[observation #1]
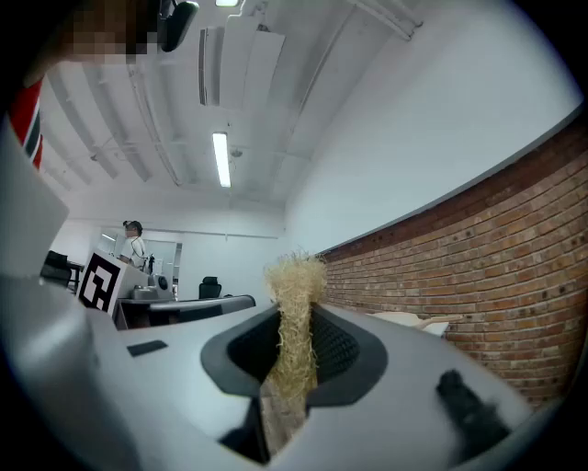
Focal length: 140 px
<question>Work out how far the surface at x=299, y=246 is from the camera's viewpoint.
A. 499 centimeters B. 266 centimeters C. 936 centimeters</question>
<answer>B. 266 centimeters</answer>
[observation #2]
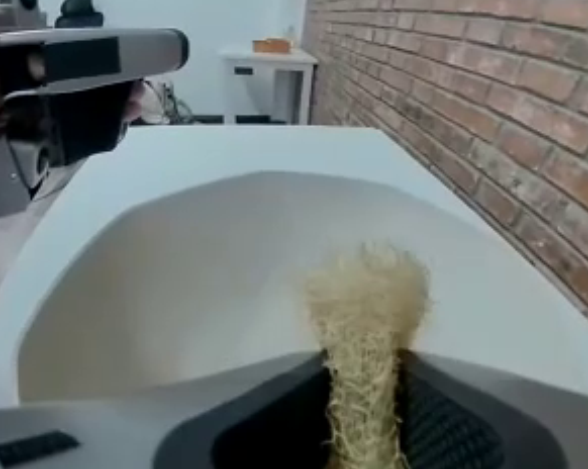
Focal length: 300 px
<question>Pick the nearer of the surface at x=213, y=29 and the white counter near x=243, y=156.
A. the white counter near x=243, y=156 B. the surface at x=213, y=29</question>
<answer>A. the white counter near x=243, y=156</answer>
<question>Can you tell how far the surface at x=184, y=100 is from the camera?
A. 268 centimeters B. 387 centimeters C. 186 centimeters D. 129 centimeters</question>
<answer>A. 268 centimeters</answer>
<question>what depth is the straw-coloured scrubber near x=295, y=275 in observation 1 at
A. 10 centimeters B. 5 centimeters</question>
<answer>A. 10 centimeters</answer>
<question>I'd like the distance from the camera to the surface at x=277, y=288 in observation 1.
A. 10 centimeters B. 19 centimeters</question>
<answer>A. 10 centimeters</answer>
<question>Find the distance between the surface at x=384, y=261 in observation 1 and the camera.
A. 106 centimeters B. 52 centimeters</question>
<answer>A. 106 centimeters</answer>
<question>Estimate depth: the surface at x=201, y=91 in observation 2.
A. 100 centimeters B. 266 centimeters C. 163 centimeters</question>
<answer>B. 266 centimeters</answer>
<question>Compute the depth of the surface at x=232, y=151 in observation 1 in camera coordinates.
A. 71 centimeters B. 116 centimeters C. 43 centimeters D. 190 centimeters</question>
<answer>D. 190 centimeters</answer>
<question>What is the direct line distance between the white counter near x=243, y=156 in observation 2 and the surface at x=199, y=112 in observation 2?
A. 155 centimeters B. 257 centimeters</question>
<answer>B. 257 centimeters</answer>
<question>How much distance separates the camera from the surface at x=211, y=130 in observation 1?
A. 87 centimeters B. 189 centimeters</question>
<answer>B. 189 centimeters</answer>
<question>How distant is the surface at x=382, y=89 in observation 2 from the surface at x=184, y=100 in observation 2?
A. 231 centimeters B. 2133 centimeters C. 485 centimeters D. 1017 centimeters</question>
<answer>A. 231 centimeters</answer>
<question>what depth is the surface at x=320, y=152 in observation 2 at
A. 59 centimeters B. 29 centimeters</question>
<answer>A. 59 centimeters</answer>
